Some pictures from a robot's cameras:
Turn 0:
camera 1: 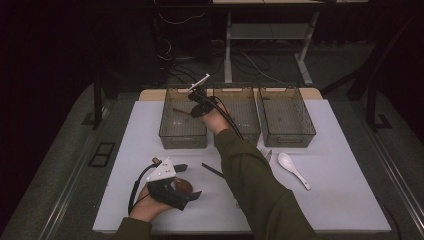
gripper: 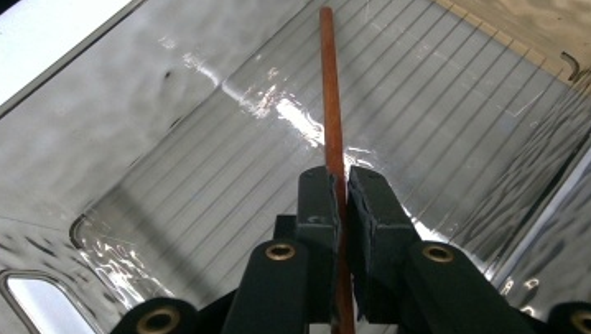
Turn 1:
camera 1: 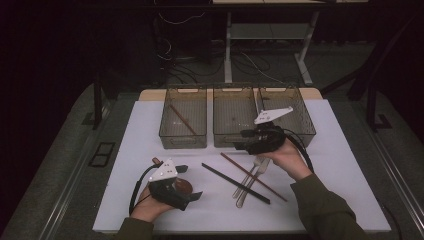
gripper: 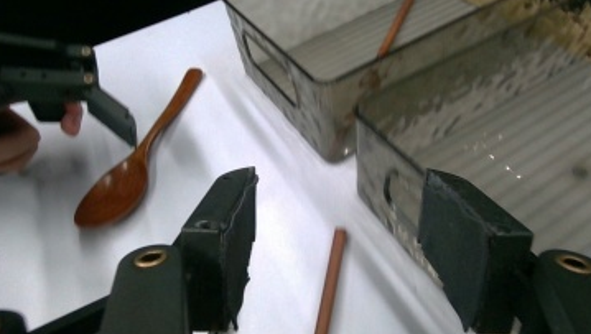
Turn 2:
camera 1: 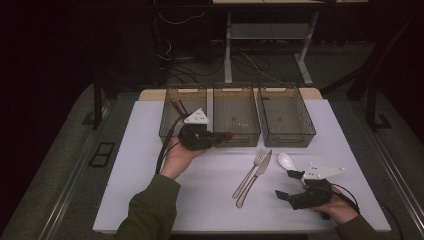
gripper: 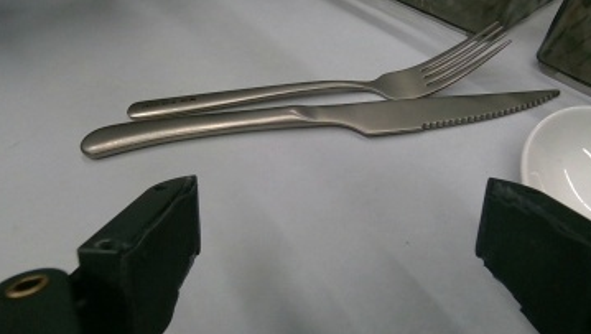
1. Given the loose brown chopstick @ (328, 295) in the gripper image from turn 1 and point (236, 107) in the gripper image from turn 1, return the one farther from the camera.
Farther: point (236, 107) in the gripper image from turn 1
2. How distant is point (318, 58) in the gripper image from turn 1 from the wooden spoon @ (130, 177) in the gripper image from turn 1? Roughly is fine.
Roughly 20 centimeters.
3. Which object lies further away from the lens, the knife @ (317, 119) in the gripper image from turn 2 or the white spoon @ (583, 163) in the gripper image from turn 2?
That would be the knife.
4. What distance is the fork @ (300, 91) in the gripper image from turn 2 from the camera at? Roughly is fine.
I'd estimate 18 centimeters.
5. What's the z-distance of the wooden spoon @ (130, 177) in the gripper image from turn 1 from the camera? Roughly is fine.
27 centimeters from the camera.
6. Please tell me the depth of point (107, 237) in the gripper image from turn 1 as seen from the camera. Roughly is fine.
It's roughly 25 centimeters from the lens.
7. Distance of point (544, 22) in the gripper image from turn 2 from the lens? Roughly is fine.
Roughly 20 centimeters.
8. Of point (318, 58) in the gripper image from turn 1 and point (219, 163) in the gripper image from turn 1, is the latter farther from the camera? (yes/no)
no
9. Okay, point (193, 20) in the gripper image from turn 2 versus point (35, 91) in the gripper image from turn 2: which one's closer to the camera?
Point (35, 91) in the gripper image from turn 2, I think.
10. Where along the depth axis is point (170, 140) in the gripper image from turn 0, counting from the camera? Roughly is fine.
Roughly 20 centimeters.
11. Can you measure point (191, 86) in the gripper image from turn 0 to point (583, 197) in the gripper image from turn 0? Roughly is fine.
About 20 centimeters, straight-line.
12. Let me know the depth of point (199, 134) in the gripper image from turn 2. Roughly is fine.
Point (199, 134) in the gripper image from turn 2 sits about 17 centimeters away.
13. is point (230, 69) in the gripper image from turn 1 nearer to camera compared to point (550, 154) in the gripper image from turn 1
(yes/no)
no
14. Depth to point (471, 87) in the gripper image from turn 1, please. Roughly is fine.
About 24 centimeters.
